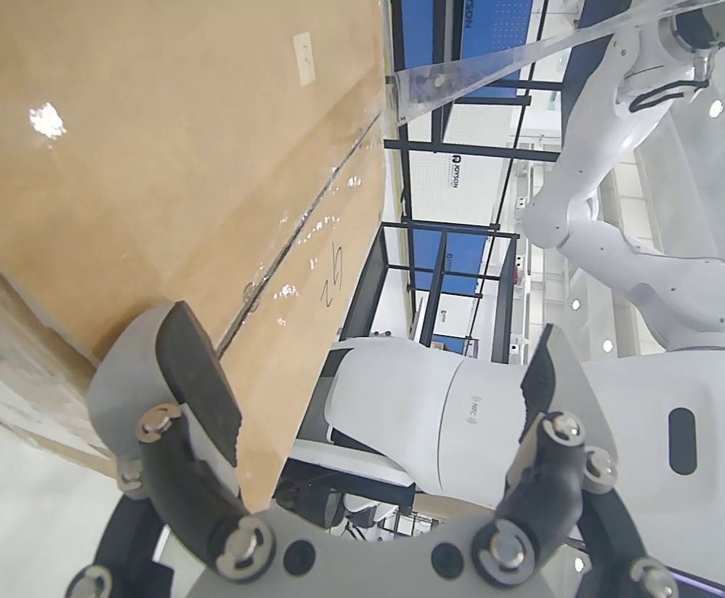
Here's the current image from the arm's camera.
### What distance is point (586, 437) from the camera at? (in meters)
approx. 0.081 meters

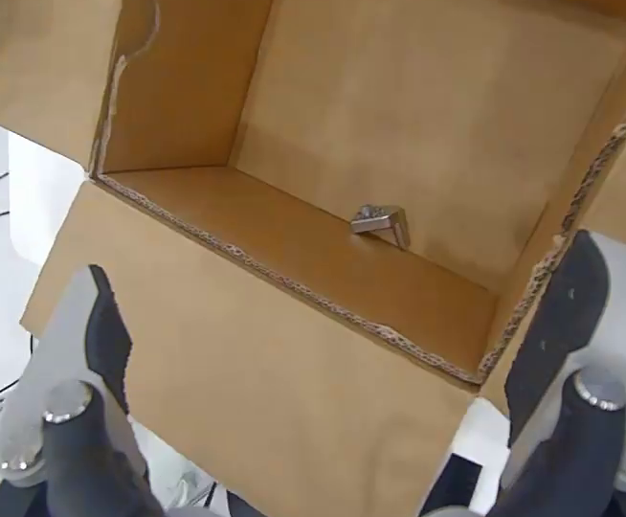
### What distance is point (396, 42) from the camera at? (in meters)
approx. 0.368 meters

